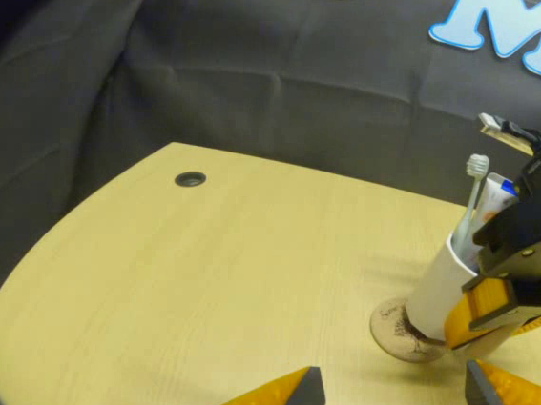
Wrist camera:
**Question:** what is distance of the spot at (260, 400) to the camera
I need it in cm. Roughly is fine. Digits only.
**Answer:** 11

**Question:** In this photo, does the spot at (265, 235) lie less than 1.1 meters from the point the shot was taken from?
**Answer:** Yes

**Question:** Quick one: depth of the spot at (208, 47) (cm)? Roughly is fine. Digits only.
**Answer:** 75

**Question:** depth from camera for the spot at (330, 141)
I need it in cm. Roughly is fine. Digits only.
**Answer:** 76

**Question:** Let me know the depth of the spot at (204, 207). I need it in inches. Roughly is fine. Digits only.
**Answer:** 20

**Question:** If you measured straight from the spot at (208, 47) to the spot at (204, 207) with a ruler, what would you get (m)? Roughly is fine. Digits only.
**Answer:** 0.56

